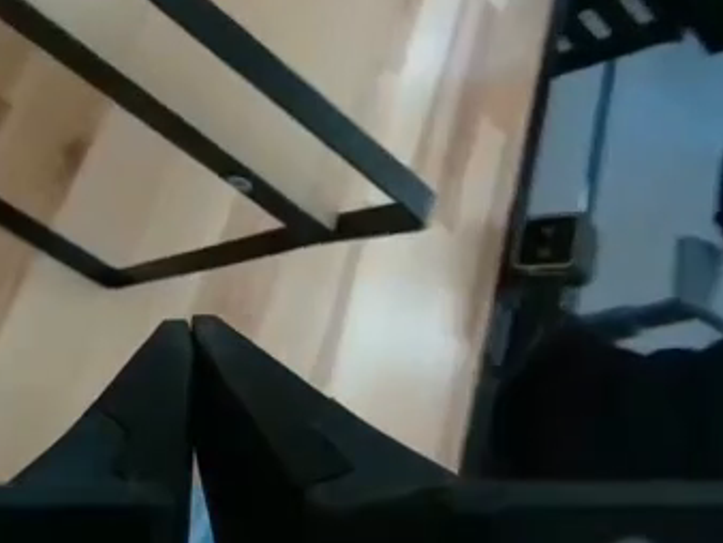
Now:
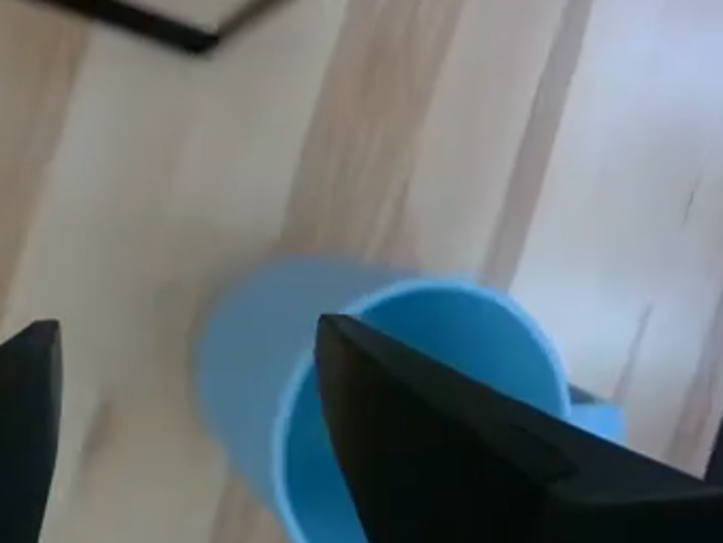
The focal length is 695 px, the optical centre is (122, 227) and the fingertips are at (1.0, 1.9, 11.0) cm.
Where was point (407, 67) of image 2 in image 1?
[247, 299]
